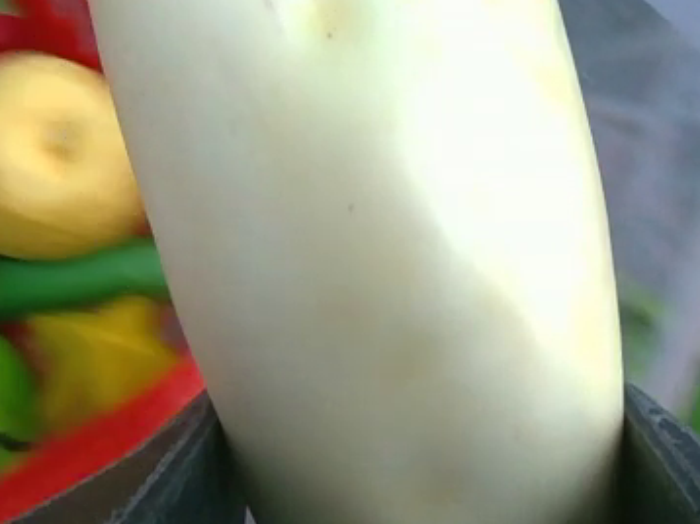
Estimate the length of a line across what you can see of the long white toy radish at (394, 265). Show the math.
Actual span ≈ 5.9 cm
Edges: (183, 322), (602, 211)
Span in the image = sqrt((602 - 183)^2 + (322 - 211)^2) = 433 px
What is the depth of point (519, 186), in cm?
10.6
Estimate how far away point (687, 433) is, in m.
0.113
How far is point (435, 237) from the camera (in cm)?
10.2
